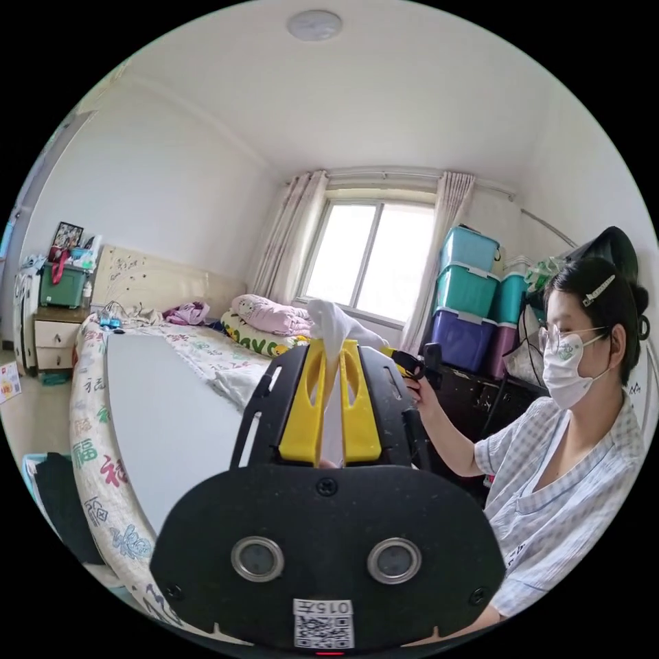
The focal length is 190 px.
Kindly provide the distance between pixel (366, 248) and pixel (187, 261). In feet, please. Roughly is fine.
Roughly 9 ft in a straight line.

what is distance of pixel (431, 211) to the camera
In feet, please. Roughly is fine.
Maybe 7 ft.

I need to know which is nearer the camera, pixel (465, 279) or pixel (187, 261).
Pixel (465, 279) is nearer the lens.

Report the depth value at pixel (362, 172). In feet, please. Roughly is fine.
About 8 ft.

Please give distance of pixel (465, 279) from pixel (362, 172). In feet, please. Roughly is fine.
Roughly 8 ft in a straight line.

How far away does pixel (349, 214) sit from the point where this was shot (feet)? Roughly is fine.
Roughly 9 ft.

